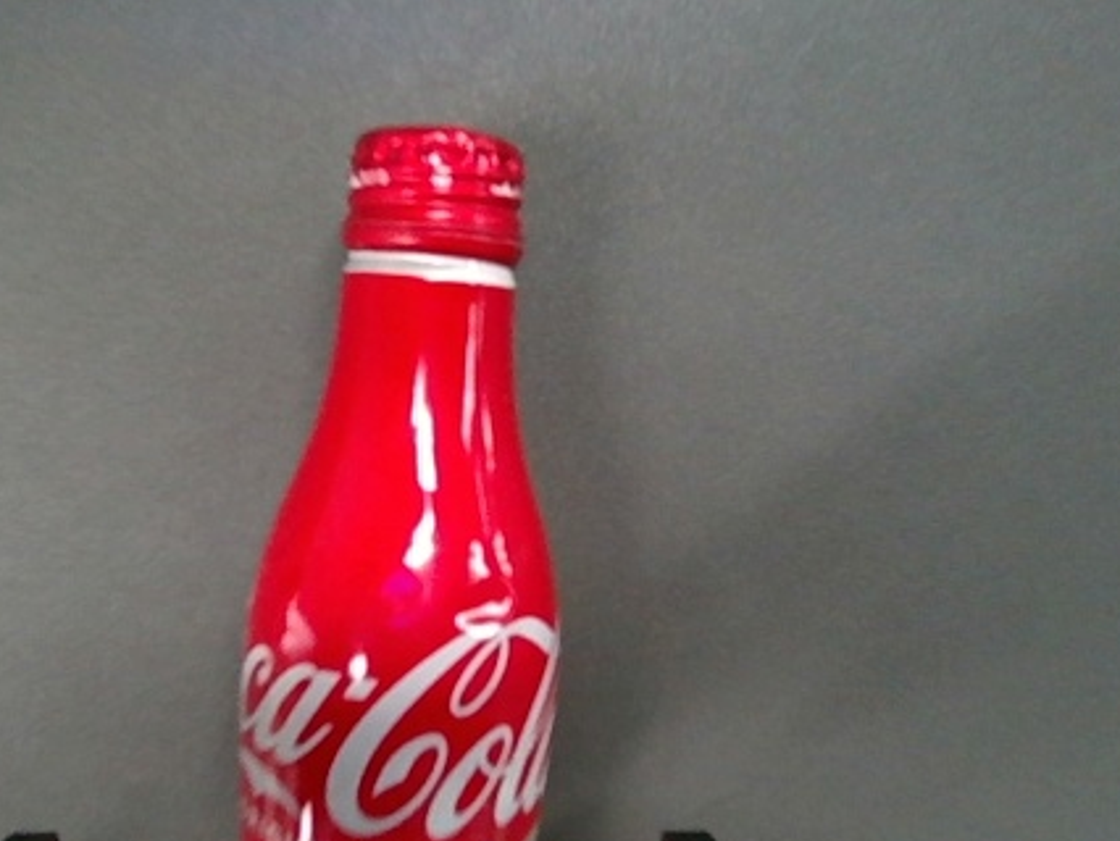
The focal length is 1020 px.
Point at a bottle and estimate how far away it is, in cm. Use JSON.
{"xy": [406, 621], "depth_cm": 13.7}
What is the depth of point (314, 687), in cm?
13.9
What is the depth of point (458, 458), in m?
0.142
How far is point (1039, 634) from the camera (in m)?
0.194
